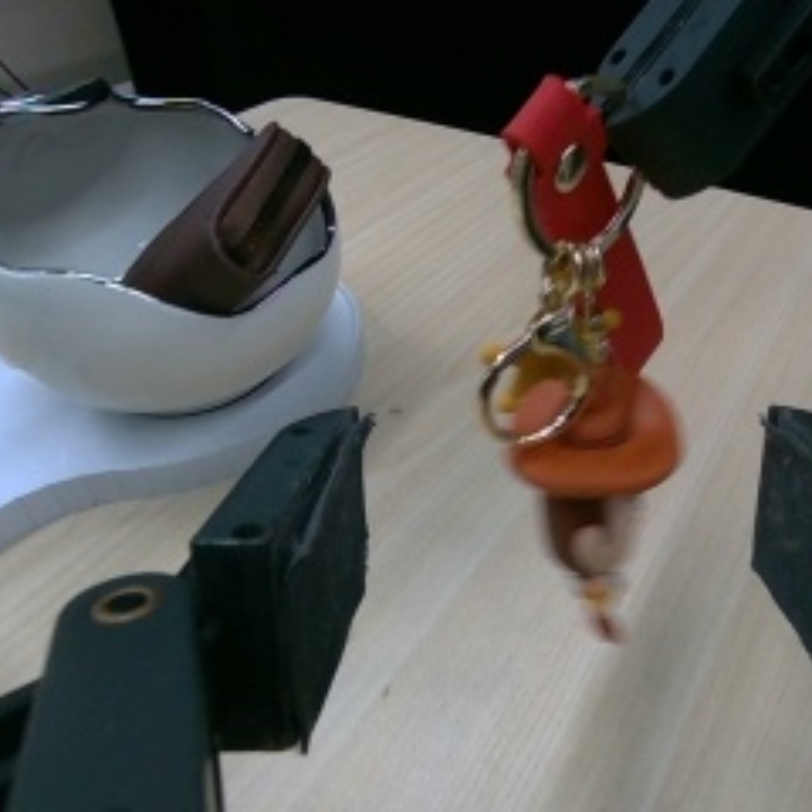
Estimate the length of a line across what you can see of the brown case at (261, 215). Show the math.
Actual size ≈ 7.0 cm
Edges: (176, 302), (317, 160)
Apparent size = √((317 - 176)² + (302 - 160)²) = 200 px
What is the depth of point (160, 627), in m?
0.062
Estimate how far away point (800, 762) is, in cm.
20.2
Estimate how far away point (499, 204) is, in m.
0.473
